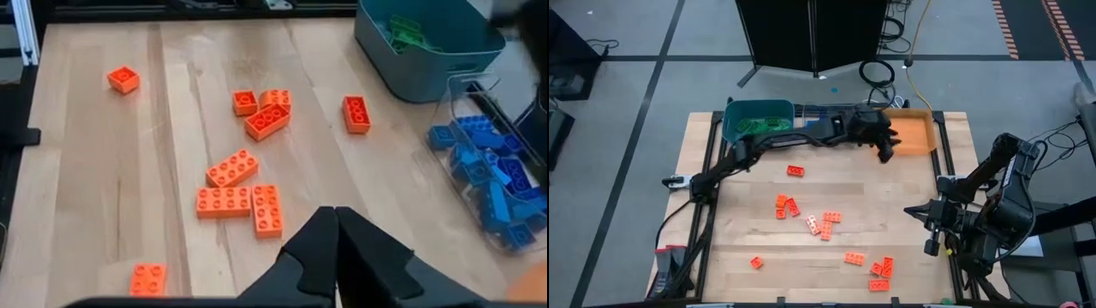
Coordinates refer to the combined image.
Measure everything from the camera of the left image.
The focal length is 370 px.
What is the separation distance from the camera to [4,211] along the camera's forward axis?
1.465 ft

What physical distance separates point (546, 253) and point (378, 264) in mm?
548

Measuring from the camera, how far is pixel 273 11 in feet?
2.463

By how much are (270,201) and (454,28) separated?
0.512 metres

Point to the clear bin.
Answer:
(508,164)

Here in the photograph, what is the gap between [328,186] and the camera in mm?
512

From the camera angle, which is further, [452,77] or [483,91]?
[483,91]

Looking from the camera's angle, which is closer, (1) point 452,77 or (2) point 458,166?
(2) point 458,166

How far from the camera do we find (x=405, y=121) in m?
0.609

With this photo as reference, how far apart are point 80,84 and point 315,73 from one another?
1.223ft

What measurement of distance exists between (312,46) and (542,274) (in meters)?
0.517

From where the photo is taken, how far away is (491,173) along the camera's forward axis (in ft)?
1.579

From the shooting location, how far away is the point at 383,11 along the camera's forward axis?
74.6 centimetres

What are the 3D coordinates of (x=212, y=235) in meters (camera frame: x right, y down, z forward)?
(-0.071, 0.097, 0.451)

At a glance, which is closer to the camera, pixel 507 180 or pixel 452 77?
pixel 507 180

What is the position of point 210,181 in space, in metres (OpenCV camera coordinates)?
(-0.078, 0.035, 0.485)

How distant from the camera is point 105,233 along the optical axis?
0.441m

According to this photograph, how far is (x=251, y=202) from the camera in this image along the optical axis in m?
0.473
